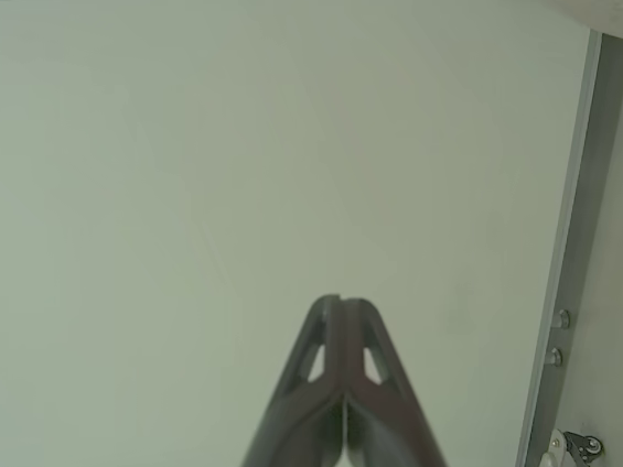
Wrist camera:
**Is pixel (200, 423) or is pixel (560, 117) the farther one from the camera?**
pixel (200, 423)

**What's the length of the vector from pixel (386, 161) to pixel (150, 442)? I need it in centimetres. No need to be exact. Number only.**
69

**How far apart are pixel (136, 462) and pixel (518, 372) in real space, point to point? I need it in centimetres. No need to be exact. Number only.**
76

**Which one is more in the foreground, pixel (597, 134) or pixel (136, 462)?**
pixel (597, 134)

